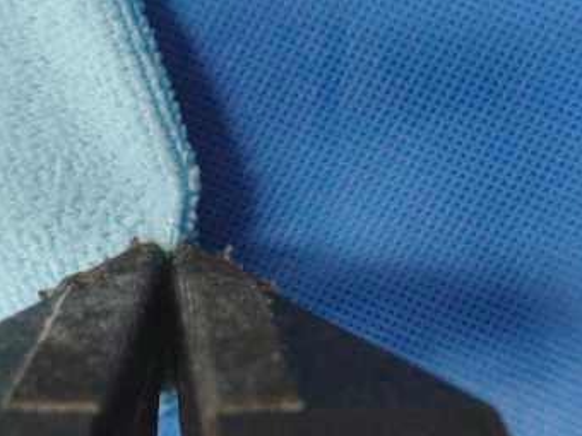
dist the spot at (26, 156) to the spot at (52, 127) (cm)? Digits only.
0.6
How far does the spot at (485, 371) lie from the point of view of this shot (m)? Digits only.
0.159
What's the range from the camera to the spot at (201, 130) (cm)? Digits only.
16.0
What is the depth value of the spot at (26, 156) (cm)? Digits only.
16.1
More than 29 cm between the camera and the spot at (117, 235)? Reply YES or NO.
NO.
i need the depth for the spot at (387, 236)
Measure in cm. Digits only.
15.4
